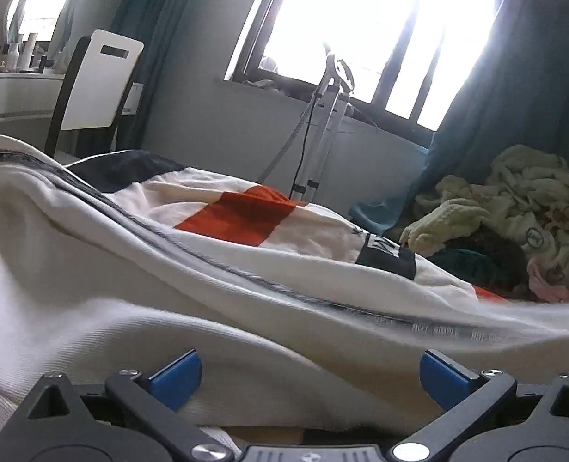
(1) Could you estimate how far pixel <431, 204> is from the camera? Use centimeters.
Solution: Around 133.3 centimeters
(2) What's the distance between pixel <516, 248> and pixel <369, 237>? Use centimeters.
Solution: Around 93.7 centimeters
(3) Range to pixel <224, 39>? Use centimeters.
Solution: Around 158.1 centimeters
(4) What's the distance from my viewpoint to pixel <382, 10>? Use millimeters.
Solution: Around 1502 millimeters
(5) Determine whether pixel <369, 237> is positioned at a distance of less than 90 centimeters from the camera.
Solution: Yes
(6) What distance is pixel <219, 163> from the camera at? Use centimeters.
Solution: Around 169.1 centimeters
